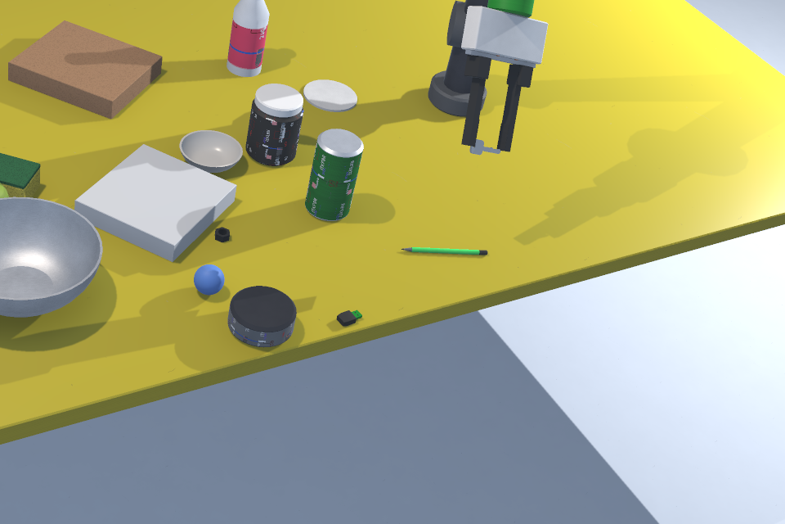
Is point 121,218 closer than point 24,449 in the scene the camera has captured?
Yes

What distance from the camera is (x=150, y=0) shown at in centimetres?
210.6

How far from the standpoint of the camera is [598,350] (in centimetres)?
263.3

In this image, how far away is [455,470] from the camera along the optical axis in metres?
2.28

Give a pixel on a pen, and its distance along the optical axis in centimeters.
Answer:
(446,250), 172.3 centimeters

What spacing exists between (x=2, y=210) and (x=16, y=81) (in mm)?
383

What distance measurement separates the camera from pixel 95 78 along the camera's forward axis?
1.83 meters

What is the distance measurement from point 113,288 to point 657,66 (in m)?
1.23

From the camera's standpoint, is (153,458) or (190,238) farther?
(153,458)

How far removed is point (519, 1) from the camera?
161.5 centimetres

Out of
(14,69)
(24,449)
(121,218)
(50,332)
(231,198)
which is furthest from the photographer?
(24,449)

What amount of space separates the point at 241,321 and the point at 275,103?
401 millimetres

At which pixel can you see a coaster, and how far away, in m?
(329, 96), 1.978 m

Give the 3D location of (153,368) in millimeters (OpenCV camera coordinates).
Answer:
(-289, 128, 1442)

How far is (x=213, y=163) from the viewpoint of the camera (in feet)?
5.82

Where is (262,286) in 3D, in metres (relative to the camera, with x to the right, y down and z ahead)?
(-0.168, 0.031, 1.541)

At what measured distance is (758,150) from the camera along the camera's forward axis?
84.12 inches

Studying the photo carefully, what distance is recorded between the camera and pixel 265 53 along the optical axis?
204.8cm

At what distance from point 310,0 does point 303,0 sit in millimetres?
13
